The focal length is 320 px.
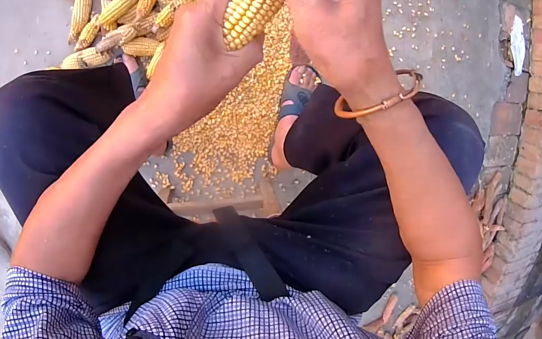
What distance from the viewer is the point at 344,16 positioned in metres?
0.170

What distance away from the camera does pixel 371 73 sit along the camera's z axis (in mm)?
188

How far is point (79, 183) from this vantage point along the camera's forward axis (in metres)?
0.224

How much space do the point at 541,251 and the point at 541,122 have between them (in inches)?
22.99

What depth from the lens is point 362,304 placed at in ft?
1.374

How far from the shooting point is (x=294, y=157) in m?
0.616

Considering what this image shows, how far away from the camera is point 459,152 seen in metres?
0.299

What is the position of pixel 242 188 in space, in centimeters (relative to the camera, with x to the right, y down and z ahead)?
(-7.1, 4.8, 79.3)

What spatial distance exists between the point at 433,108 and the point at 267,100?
45.8 centimetres

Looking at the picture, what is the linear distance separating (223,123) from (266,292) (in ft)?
1.510

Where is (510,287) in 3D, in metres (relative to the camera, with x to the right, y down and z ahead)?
(0.957, 0.529, 0.979)

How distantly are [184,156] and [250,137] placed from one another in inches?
6.49

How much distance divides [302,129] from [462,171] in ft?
1.130

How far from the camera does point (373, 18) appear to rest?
178mm

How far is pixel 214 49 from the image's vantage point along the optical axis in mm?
215

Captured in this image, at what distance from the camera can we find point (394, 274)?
0.410 m

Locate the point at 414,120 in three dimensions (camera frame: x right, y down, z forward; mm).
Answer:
(102, -32, 212)

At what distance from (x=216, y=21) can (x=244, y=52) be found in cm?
3.5
